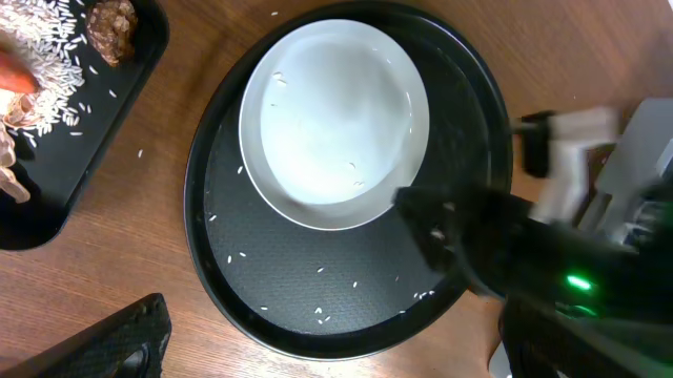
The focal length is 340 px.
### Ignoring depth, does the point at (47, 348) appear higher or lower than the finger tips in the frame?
Lower.

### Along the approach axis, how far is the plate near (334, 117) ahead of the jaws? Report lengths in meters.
0.243 m.

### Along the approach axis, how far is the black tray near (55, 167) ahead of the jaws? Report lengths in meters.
0.156 m.

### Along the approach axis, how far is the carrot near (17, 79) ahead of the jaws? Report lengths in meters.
0.156 m.

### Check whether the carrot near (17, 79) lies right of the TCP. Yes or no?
No.

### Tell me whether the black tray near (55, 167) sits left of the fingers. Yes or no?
Yes.

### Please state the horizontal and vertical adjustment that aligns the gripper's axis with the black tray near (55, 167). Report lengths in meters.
Left: 0.205 m, down: 0.021 m.

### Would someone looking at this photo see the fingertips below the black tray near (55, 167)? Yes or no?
Yes.

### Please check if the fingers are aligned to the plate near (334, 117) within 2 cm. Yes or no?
Yes.

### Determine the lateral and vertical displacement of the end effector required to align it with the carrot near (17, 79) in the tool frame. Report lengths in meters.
Left: 0.207 m, up: 0.040 m.

